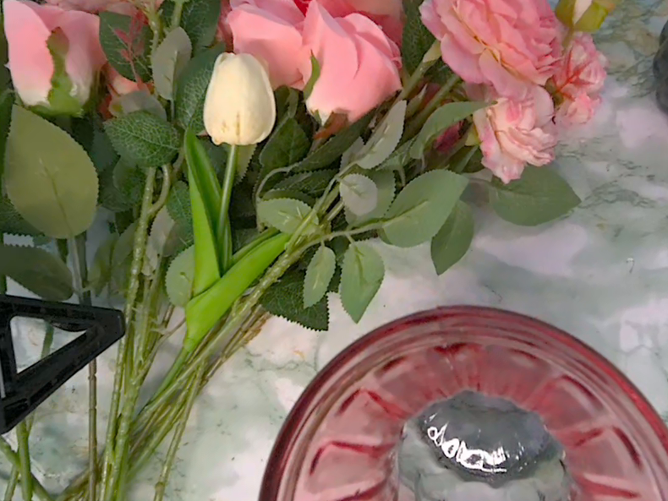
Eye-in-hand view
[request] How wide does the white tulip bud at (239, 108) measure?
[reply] 0.034 m
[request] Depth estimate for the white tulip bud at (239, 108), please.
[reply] 0.281 m
